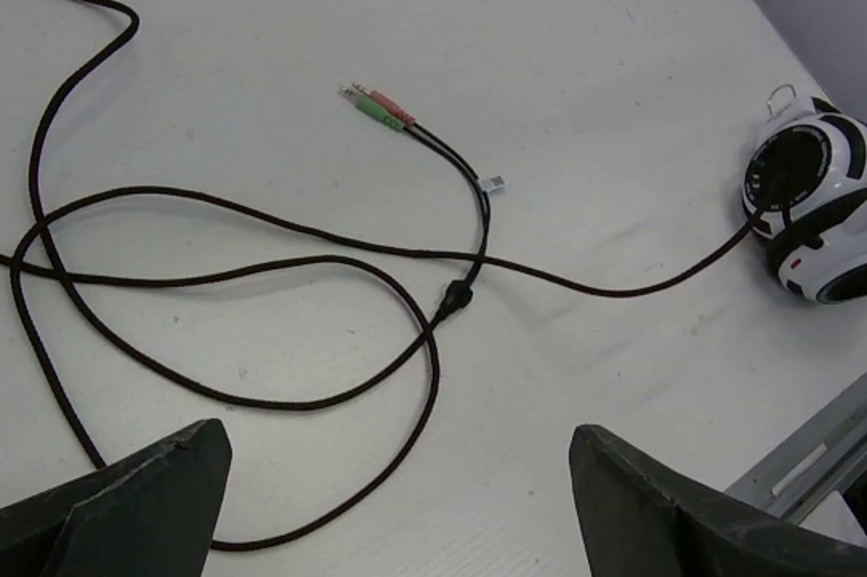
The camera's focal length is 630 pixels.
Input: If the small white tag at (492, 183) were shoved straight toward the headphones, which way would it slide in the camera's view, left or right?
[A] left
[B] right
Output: B
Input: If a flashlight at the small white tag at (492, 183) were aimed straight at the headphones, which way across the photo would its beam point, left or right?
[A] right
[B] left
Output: A
